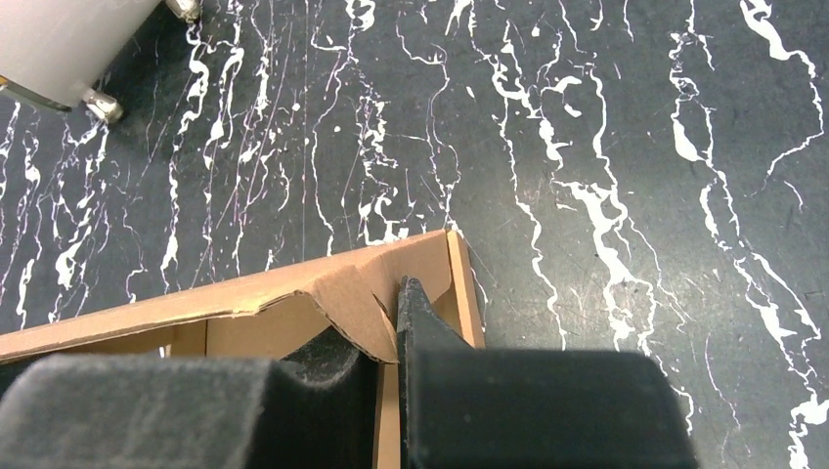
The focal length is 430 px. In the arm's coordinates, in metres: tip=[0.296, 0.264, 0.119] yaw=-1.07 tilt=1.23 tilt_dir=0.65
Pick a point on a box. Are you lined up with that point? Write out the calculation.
Box: at (349, 292)
Going straight down, the gripper lands at: (469, 324)
Gap right in the image ~ 0.007 m (measured parallel to the ground, though from here the point appears left of the landing spot)
Gap up in the image ~ -0.010 m (measured parallel to the ground, though from here the point appears above the landing spot)
Image right, in the arm's axes = (cos(yaw), sin(yaw)) = (cos(-1.07), sin(-1.07)) = (0.480, -0.877)
Image up, in the arm's axes = (-sin(yaw), cos(yaw)) = (0.877, 0.480)
Move = gap right * image right + gap up * image up = 0.007 * (0.480, -0.877) + (-0.010) * (0.877, 0.480) = (-0.005, -0.011) m
Goal = tip + move = (0.296, 0.264) + (-0.005, -0.011) = (0.291, 0.253) m
Distance to move = sqrt((-0.005)**2 + (-0.011)**2) = 0.012 m
Lined up (within 0.02 m)? 0.012 < 0.02, so yes
